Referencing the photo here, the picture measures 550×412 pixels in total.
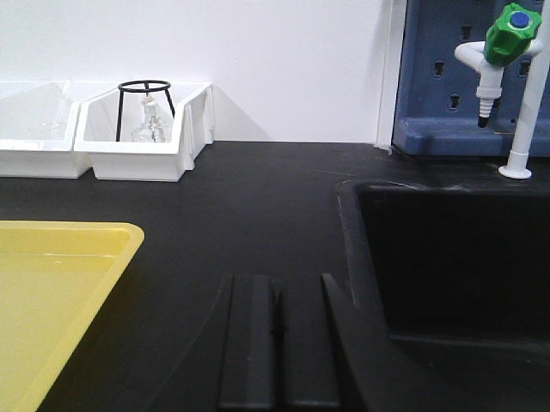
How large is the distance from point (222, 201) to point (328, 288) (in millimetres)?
491

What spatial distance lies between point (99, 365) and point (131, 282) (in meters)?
0.104

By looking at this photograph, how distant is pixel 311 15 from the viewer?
0.737 m

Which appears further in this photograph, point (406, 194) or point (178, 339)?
point (406, 194)

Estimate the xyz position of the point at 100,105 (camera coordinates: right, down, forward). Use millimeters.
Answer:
(-275, -142, 674)

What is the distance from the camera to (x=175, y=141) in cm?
61.1

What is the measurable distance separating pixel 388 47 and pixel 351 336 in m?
0.734

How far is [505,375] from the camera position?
0.617 meters

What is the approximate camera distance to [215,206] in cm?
57.8

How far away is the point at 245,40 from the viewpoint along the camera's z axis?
2.500ft

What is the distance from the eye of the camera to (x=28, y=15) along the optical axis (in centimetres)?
77.2

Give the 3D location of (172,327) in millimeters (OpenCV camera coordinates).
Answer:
(-88, 115, 368)

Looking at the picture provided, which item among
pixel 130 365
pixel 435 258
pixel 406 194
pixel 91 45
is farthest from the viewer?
pixel 91 45

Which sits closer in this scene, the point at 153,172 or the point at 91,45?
the point at 153,172

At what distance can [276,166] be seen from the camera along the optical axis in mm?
711

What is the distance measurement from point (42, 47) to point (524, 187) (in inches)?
33.71

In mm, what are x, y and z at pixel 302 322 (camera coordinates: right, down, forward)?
(6, 29, 97)

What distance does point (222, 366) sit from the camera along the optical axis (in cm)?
8.0

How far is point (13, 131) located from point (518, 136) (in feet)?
2.612

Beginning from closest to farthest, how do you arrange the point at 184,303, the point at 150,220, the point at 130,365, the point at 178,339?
the point at 130,365 → the point at 178,339 → the point at 184,303 → the point at 150,220

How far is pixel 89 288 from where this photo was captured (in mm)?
414

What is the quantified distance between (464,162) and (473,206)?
0.117m

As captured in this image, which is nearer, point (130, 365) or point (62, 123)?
point (130, 365)
